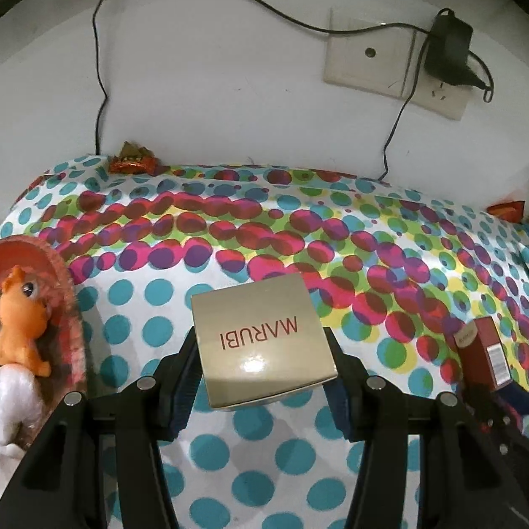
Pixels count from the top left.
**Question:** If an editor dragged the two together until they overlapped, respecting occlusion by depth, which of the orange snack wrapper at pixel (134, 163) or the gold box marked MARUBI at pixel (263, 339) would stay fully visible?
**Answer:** the gold box marked MARUBI

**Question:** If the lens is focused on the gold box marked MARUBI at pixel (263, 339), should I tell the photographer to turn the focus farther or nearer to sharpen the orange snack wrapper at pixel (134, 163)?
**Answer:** farther

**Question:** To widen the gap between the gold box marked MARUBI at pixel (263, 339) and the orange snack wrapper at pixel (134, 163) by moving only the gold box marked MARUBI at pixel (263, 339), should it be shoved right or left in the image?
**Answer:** right

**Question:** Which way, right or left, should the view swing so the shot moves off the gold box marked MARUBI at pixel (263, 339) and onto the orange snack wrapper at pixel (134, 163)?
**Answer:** left

